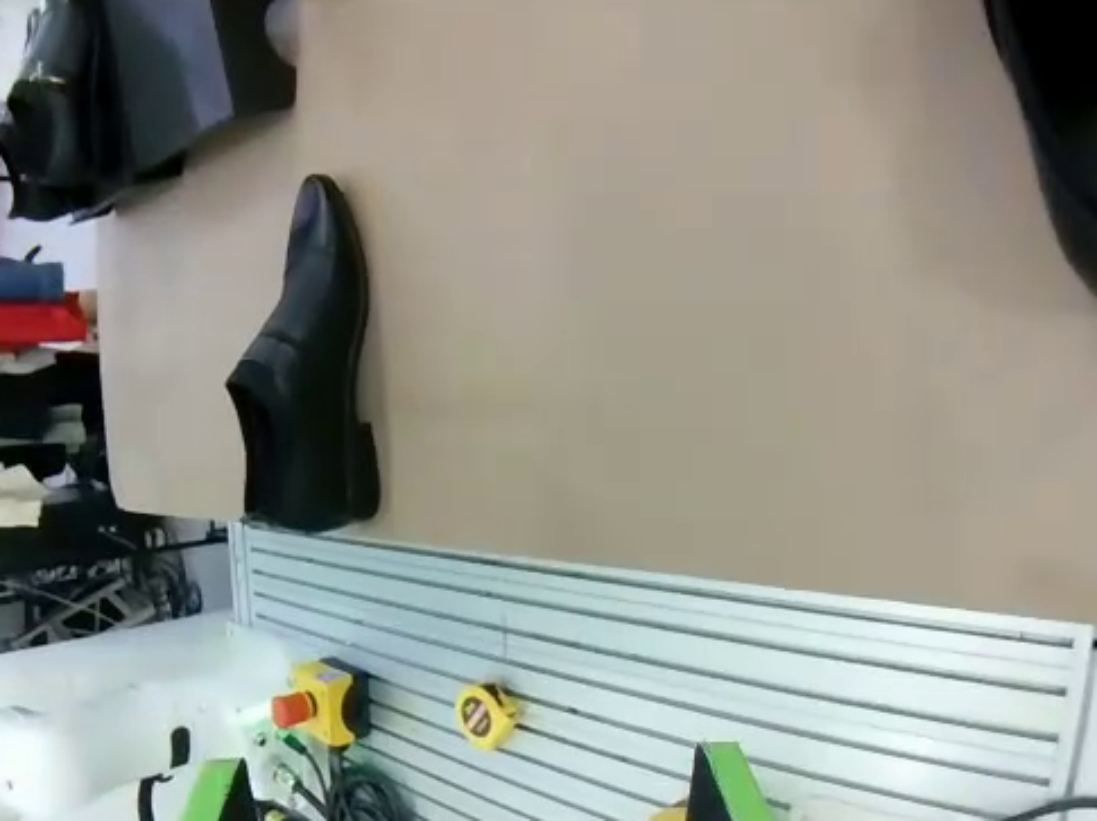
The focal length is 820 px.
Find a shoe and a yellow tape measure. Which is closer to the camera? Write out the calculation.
Shoe: at (295, 381), depth ≈ 56.4 cm
Yellow tape measure: at (487, 711), depth ≈ 74.6 cm
Compare the depths: 56.4 < 74.6
Answer: shoe
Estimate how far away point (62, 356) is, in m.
1.792
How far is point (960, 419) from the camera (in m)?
0.316
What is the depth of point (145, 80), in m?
0.675
